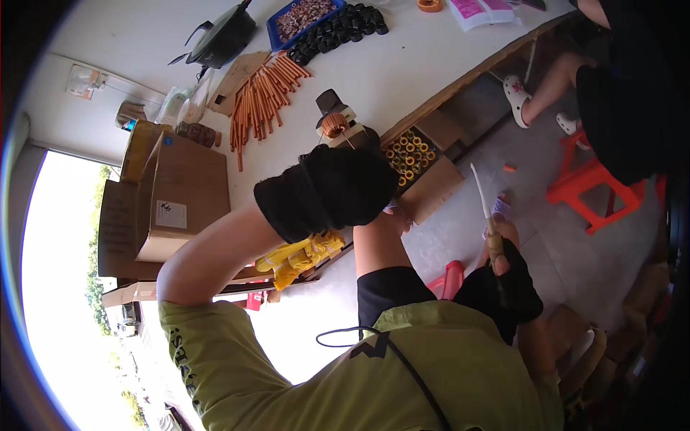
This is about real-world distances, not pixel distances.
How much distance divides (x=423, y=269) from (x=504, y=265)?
0.764 metres

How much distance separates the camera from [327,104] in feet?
0.967

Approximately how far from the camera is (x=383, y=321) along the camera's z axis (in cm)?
40.6

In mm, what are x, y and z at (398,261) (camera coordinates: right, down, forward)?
(133, 118, 528)

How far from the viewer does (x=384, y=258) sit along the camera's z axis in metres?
0.516

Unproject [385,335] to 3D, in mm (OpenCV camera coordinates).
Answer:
(51, 149, 239)

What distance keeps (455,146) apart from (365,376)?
94.2cm

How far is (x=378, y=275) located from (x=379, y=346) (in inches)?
10.93

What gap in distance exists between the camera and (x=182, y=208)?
1.167 ft

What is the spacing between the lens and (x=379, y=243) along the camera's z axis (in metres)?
0.530

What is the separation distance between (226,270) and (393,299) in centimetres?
34.3

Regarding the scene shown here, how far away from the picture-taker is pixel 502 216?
756 mm

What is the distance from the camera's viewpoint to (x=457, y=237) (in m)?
0.878

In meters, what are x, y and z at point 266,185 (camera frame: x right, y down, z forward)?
(-0.069, -0.025, 0.184)

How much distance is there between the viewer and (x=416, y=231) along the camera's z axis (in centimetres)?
97.3

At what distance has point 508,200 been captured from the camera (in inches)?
30.57
